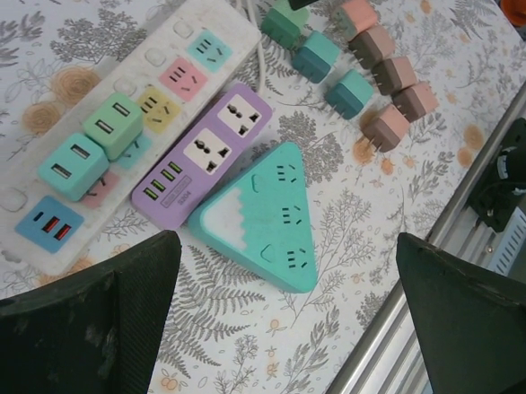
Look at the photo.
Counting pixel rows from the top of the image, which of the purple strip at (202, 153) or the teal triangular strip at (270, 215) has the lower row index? the purple strip
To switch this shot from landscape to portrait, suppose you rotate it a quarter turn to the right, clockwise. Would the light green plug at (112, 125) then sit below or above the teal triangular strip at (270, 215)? above
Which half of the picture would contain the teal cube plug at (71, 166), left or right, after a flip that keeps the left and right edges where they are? left
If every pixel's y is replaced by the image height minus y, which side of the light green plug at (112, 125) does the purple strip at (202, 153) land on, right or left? right
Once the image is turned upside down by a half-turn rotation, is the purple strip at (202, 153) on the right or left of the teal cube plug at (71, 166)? left
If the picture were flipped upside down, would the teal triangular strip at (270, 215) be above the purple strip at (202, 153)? yes
